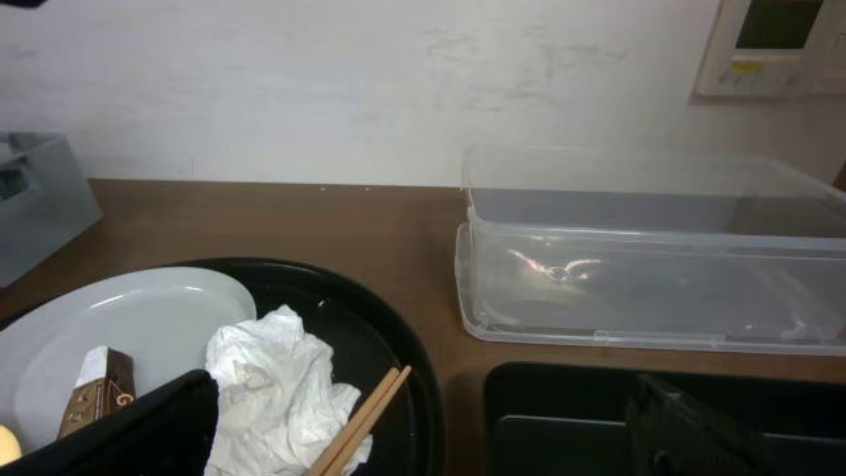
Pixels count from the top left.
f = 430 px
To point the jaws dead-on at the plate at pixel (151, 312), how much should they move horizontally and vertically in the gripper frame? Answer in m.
0.229 to the left and 0.137 down
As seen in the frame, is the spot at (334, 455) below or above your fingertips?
below
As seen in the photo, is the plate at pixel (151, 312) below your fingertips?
no
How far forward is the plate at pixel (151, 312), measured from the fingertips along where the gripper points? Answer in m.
0.228
